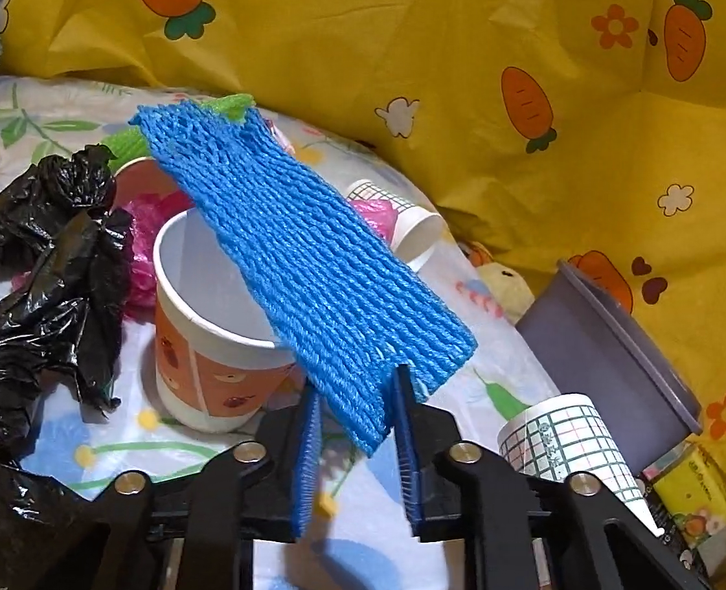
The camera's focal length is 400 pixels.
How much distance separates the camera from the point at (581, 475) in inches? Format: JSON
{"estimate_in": 2.6}
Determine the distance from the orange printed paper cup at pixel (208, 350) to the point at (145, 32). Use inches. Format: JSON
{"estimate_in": 18.4}
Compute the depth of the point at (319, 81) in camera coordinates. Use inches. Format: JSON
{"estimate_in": 16.4}
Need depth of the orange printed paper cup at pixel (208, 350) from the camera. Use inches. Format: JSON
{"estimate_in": 4.5}
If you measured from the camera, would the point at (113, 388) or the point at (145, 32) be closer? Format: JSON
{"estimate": "point at (113, 388)"}
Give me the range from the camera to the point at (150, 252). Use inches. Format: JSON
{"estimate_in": 6.5}
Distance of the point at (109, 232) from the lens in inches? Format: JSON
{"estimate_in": 5.0}
